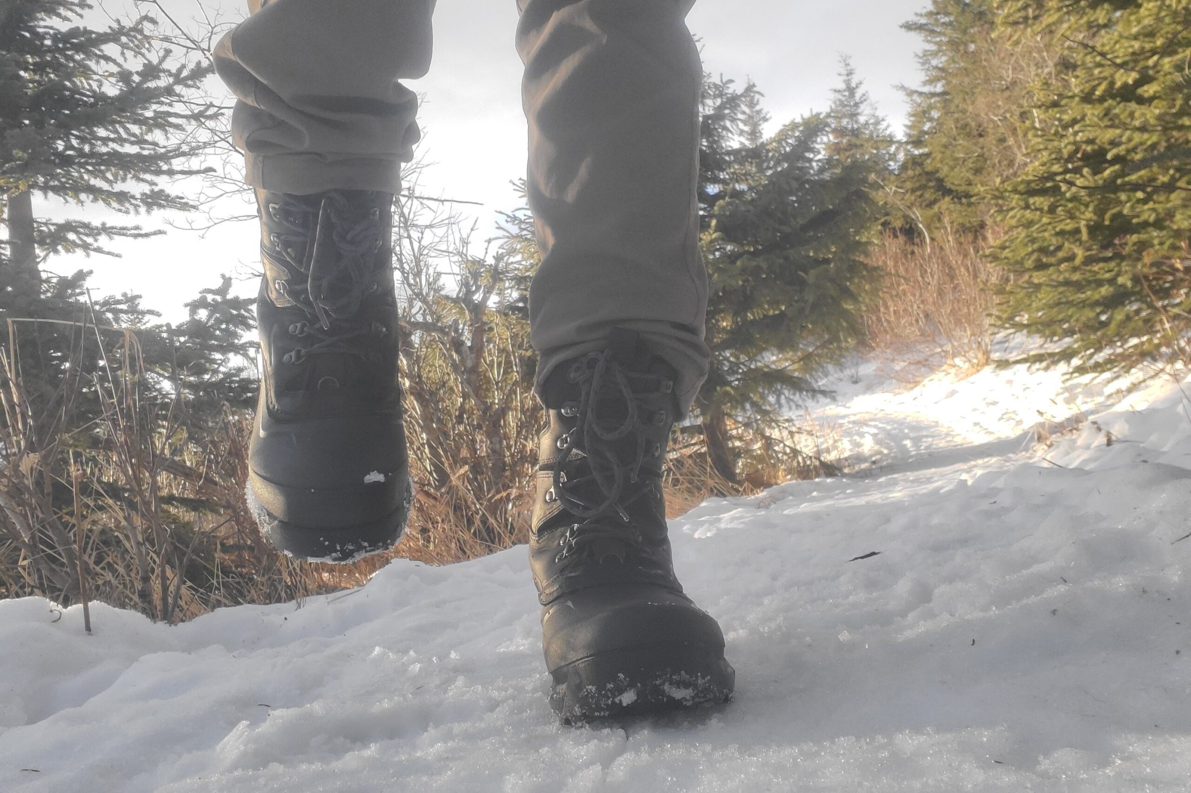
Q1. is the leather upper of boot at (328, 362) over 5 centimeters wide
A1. Yes.

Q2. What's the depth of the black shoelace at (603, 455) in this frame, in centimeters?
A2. Roughly 59.4 centimeters.

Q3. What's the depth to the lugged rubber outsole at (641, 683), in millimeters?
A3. Roughly 492 millimeters.

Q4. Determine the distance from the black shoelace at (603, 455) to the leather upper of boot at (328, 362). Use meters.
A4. Roughly 0.251 meters.

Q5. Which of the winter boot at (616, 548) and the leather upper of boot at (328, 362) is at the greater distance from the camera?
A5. The leather upper of boot.

